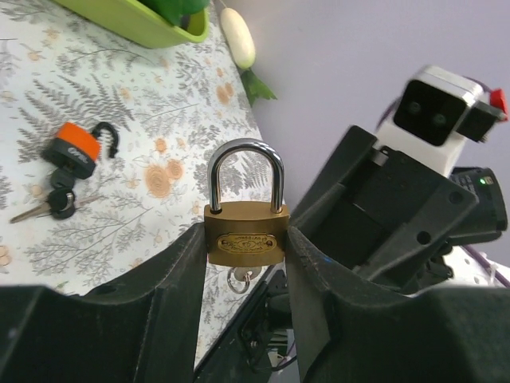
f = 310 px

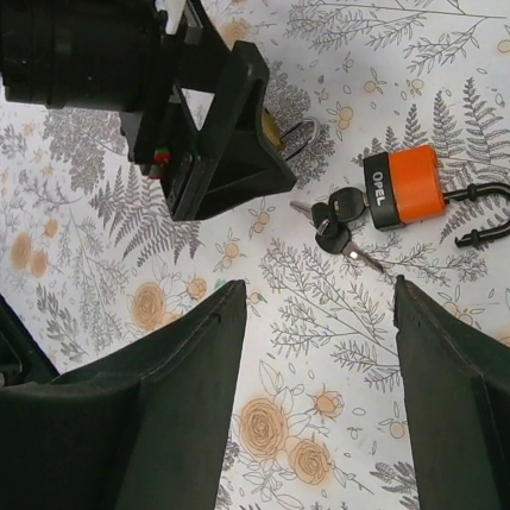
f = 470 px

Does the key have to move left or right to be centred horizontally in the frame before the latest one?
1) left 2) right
2
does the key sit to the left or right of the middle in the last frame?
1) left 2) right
2
